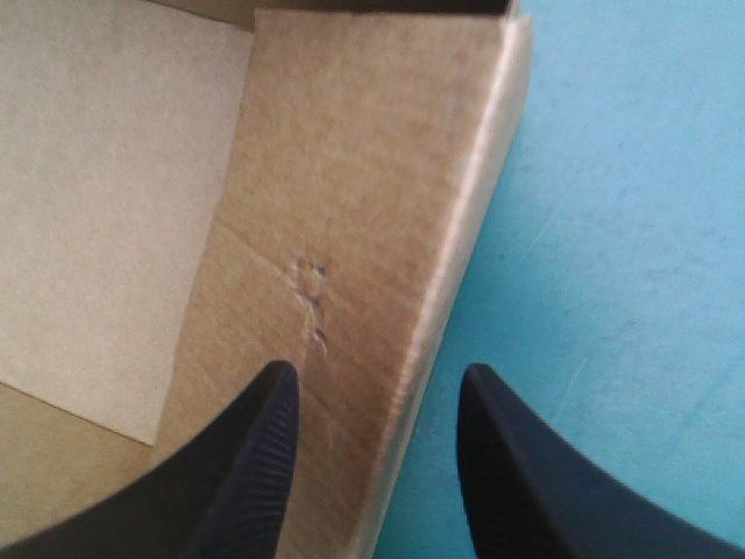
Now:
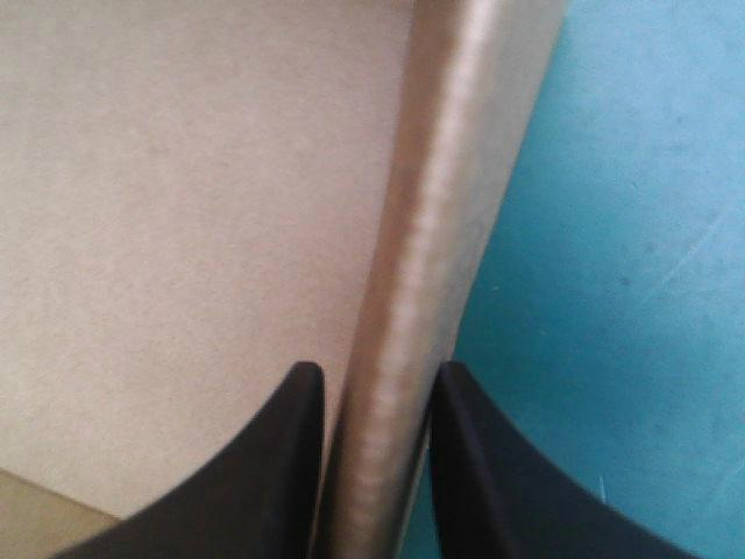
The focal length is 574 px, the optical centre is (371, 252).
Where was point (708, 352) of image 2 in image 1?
[549, 297]
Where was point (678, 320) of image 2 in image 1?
[530, 279]
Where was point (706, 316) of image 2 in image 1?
[545, 274]
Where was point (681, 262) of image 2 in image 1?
[529, 243]
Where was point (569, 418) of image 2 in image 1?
[471, 350]
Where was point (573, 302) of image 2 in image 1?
[468, 273]
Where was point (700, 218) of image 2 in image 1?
[536, 215]
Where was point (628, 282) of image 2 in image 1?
[499, 257]
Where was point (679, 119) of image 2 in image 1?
[519, 156]
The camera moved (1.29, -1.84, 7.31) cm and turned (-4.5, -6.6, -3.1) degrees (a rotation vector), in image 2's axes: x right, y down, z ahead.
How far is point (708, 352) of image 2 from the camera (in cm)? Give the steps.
Match in image 1: (549, 297)
Lens distortion: small
Corrected for the turn = (549, 297) rotated by (4.5, 6.6, 3.1) degrees = (622, 265)
Parallax in y = 265 - 352 = -87 px
Pixels from centre = 265 - 252 = 13 px
Depth = (focal length * move down - pixels from centre * move ahead) / parallax = (574 * (-1.84) - 13 * 7.31) / (-87) = (-1056.16 - 95.03) / (-87) = -1151.19 / (-87) = 13.2 cm
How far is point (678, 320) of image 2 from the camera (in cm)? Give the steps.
Match in image 1: (530, 279)
Lens distortion: small
Corrected for the turn = (530, 279) rotated by (4.5, 6.6, 3.1) degrees = (603, 245)
Parallax in x = 603 - 678 = -75 px
Pixels from centre = 603 - 371 = 232 px
Depth = (focal length * move right - pixels from centre * move ahead) / parallax = (574 * 1.29 - 232 * 7.31) / (-75) = (740.46 - 1695.92) / (-75) = -955.46 / (-75) = 12.7 cm
